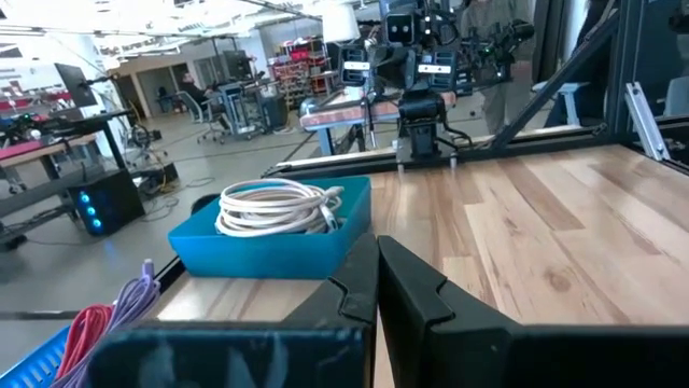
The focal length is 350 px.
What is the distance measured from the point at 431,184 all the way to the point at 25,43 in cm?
481.2

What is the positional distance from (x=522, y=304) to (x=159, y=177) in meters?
4.309

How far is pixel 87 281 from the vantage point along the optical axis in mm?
2368

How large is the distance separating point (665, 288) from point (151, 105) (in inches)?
213.69

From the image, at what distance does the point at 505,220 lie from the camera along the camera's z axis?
46.6 centimetres

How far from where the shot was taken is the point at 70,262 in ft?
8.897

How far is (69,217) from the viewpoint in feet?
11.227

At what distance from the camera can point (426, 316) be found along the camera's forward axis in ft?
0.202

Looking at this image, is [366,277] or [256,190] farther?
[256,190]

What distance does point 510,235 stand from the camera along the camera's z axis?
0.431 m

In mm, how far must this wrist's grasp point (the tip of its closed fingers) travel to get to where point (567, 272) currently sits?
328

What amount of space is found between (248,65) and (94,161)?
7.410 feet

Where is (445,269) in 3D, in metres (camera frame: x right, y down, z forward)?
(0.111, 0.082, 0.395)

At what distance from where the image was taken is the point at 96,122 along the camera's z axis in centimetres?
327.6

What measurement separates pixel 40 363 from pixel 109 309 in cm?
7.0

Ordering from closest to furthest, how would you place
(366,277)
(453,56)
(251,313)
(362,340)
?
(362,340)
(366,277)
(251,313)
(453,56)

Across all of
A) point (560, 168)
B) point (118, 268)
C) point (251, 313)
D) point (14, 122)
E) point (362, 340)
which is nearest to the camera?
point (362, 340)

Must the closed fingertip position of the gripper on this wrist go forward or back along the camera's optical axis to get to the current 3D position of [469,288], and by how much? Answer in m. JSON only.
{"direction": "forward", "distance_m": 0.251}

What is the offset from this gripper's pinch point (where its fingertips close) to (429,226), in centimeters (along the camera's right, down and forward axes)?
(10.5, 2.2, 38.2)

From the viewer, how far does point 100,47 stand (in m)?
4.187

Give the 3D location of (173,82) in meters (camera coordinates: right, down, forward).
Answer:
(-2.332, -1.544, 4.656)

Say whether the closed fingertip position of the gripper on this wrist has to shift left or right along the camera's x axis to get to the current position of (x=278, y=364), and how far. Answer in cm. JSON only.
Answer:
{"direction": "left", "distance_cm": 1.7}

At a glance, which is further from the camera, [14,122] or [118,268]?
[14,122]

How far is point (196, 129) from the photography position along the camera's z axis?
5247 millimetres

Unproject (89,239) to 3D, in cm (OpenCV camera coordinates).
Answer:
(-228.6, 37.7, 306.4)

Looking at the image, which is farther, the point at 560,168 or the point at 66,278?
the point at 66,278

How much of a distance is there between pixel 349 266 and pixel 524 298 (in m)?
0.313
